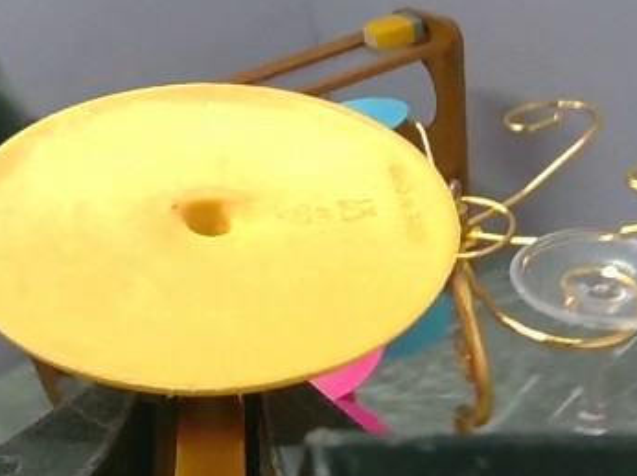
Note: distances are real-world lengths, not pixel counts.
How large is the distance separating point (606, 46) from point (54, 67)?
23.07 inches

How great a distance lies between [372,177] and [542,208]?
82.4 cm

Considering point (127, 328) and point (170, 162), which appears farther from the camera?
point (170, 162)

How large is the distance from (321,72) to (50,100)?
320 mm

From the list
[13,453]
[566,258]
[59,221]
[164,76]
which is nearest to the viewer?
[13,453]

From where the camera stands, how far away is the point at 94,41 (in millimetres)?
824

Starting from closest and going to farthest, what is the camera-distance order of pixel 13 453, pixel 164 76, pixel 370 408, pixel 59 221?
pixel 13 453, pixel 59 221, pixel 370 408, pixel 164 76

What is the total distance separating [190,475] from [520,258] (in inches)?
9.17

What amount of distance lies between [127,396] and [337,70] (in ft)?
2.187

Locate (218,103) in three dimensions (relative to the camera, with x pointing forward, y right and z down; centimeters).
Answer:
(13.0, -1.8, -2.4)

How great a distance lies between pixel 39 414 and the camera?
2.539 feet

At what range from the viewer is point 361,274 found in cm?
10.2

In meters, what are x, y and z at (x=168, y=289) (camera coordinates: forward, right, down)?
(0.097, -0.021, 0.007)

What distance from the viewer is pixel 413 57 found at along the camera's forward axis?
70.5 cm

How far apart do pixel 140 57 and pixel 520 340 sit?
1.787 ft

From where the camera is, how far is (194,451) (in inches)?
4.17

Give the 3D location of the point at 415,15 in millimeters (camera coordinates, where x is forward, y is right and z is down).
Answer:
(748, 96, -226)

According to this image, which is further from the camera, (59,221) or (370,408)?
(370,408)

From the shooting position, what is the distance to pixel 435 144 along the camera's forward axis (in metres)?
0.797

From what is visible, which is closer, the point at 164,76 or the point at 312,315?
the point at 312,315

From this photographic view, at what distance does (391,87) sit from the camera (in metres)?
0.943

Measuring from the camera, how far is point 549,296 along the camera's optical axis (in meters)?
0.294

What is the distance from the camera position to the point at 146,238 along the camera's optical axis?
4.13 inches
